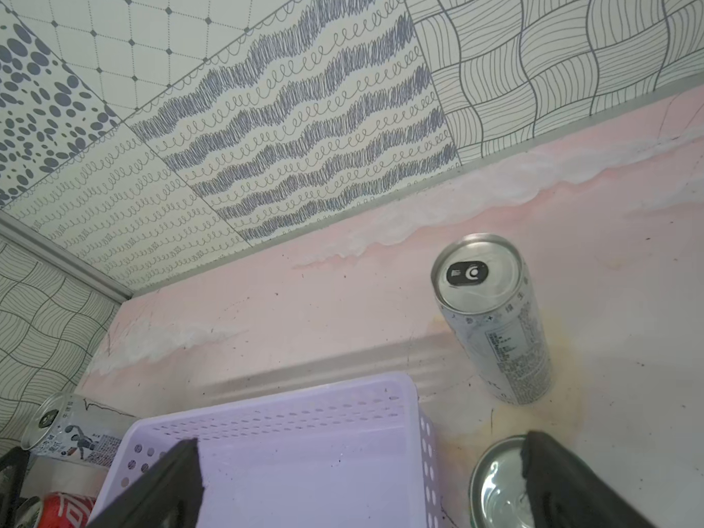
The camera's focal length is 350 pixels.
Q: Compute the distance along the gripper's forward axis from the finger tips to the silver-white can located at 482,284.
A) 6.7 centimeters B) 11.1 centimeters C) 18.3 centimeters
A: B)
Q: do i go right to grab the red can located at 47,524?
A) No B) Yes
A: A)
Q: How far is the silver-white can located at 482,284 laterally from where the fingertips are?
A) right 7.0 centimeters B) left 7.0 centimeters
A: A)
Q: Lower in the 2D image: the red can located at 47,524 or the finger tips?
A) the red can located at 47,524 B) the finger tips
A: A)
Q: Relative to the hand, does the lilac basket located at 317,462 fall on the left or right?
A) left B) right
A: A)
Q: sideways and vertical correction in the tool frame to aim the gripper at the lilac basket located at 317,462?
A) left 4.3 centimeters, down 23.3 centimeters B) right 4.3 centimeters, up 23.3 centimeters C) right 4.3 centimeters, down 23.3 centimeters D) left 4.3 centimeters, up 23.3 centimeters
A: A)
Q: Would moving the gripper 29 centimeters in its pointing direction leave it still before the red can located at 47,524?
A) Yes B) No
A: B)
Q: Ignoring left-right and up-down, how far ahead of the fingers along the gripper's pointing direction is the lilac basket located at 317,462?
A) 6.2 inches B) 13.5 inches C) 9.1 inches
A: A)
